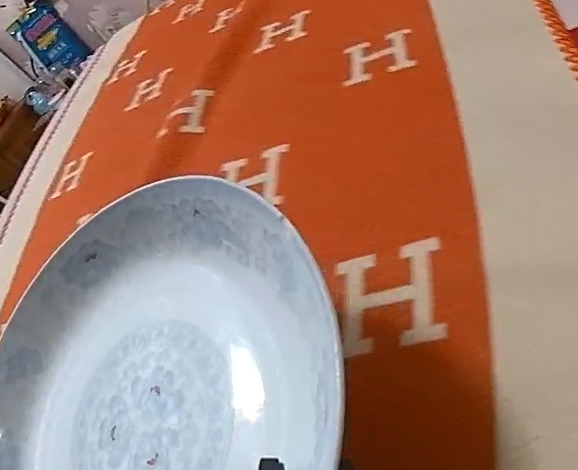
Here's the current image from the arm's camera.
[request] How far into the scene is the spot at pixel column 238, row 63, counting from the camera? Reply in plain English.
[reply] Close to 37.7 cm.
[request] How far into the scene is the spot at pixel column 235, row 75, counting from the camera? Reply in plain English.
[reply] Close to 36.5 cm.
[request] How far into the scene is the spot at pixel column 142, row 85, counting from the camera? Reply in plain English.
[reply] Close to 45.9 cm.
[request] How far into the scene is the spot at pixel column 526, row 191, counting from the camera? Reply in plain English.
[reply] Close to 18.8 cm.
[request] How far into the scene is the spot at pixel column 411, row 103, counting from the camera? Reply in plain English.
[reply] Close to 25.3 cm.
